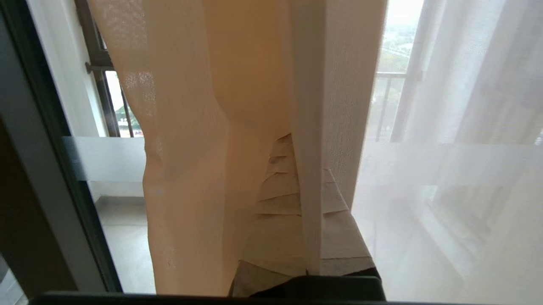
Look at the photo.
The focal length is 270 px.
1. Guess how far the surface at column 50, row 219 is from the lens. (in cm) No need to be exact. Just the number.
37
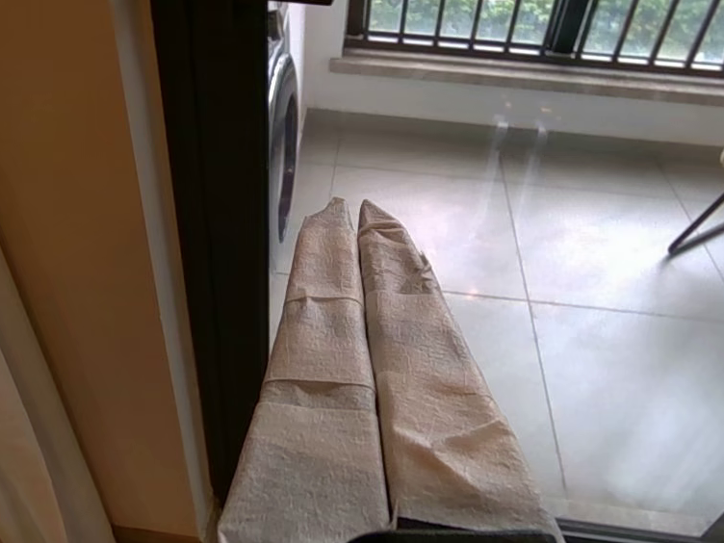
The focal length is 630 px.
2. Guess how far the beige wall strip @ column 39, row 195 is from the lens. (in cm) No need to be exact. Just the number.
61
